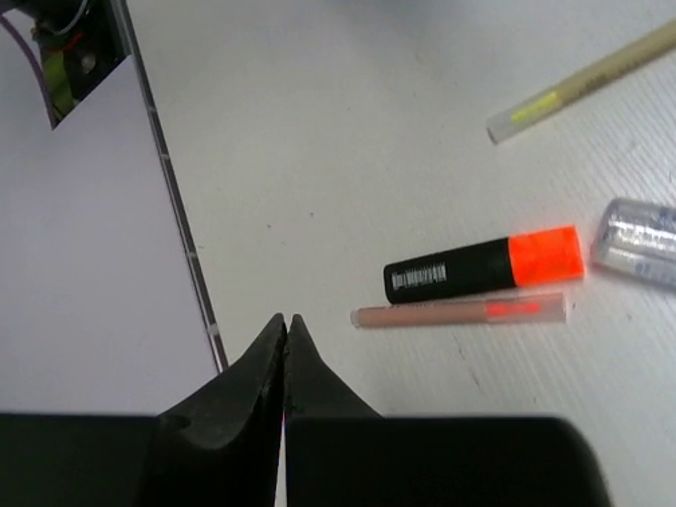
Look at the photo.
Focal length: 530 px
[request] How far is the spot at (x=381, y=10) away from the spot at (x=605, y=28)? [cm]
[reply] 14.1 centimeters
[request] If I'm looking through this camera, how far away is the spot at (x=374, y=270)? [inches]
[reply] 12.9 inches
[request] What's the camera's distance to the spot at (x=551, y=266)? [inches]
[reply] 10.5 inches
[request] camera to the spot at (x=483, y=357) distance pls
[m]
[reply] 0.287 meters
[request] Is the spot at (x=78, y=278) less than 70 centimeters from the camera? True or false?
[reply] true
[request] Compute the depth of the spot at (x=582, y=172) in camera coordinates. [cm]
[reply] 28.2 centimeters
